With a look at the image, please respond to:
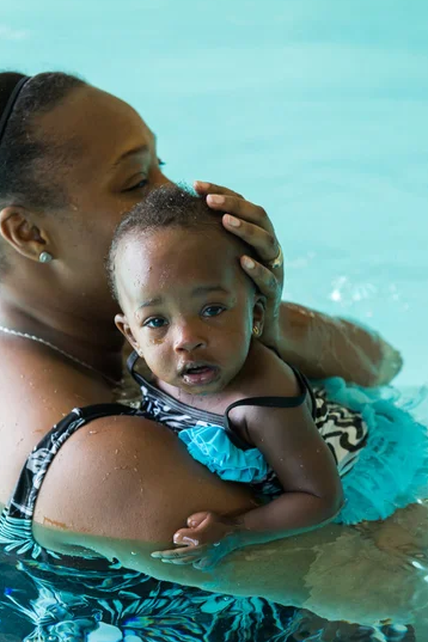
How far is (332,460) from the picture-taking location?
6.88 ft

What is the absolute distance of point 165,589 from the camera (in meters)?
2.12

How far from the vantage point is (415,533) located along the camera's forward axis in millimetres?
2305

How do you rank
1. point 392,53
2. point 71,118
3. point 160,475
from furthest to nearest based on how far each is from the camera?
point 392,53 > point 71,118 > point 160,475

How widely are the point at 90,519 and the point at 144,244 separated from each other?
0.54m

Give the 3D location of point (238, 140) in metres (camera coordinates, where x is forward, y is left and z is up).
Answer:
(5.81, -0.13, 0.98)

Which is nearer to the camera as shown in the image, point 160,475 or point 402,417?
point 160,475

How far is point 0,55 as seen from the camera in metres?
6.49

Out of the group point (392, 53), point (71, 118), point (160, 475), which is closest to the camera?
point (160, 475)

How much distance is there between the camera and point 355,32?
6745 millimetres

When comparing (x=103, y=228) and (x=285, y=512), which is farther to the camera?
(x=103, y=228)

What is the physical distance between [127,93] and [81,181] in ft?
13.2

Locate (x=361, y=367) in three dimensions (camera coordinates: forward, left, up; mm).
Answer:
(2870, -397, -125)

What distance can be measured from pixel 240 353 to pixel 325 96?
4.35 metres

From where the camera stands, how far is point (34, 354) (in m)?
2.45

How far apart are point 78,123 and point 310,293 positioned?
2.16 m

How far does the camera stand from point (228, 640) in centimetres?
204

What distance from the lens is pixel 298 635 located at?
6.72 ft

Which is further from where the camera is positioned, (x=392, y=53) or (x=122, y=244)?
(x=392, y=53)

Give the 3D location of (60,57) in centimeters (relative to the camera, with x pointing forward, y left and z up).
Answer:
(653, 94, 161)

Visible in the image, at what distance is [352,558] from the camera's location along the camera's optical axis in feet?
7.02

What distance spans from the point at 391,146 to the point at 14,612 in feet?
12.9

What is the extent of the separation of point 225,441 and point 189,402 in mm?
142
